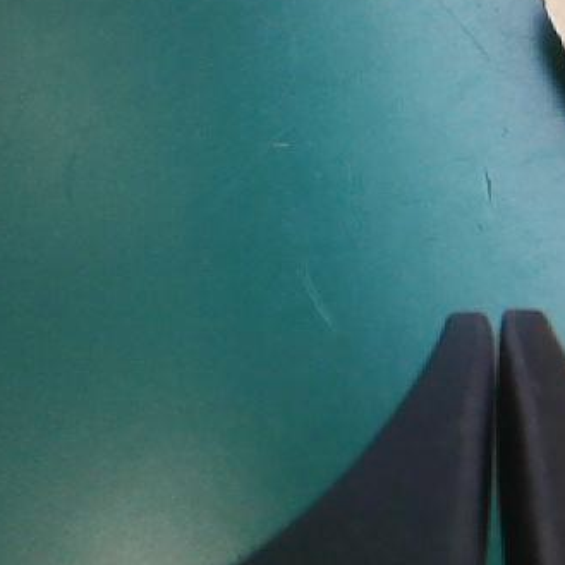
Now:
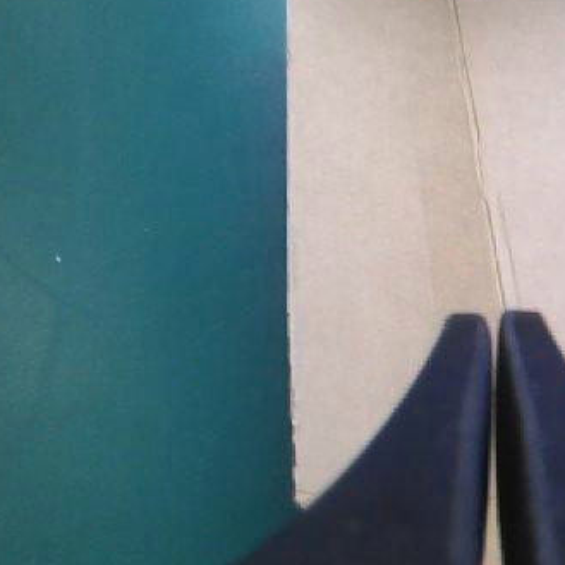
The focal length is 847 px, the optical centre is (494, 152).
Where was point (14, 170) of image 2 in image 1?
out of view
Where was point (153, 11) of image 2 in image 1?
out of view
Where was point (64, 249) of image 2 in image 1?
out of view
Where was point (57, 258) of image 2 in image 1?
out of view
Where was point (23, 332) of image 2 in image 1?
out of view
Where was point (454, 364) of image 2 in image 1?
on the gripper
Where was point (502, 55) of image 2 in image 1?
out of view
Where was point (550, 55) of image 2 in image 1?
out of view
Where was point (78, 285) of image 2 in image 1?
out of view
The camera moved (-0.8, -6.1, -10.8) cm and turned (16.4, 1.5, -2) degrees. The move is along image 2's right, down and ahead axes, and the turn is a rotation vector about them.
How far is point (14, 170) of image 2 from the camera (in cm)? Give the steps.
Same point in image 1: out of view, so can't triangulate
Depth ≈ 42.2 cm
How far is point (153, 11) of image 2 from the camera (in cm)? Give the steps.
Same point in image 1: out of view, so can't triangulate
Depth ≈ 49.1 cm
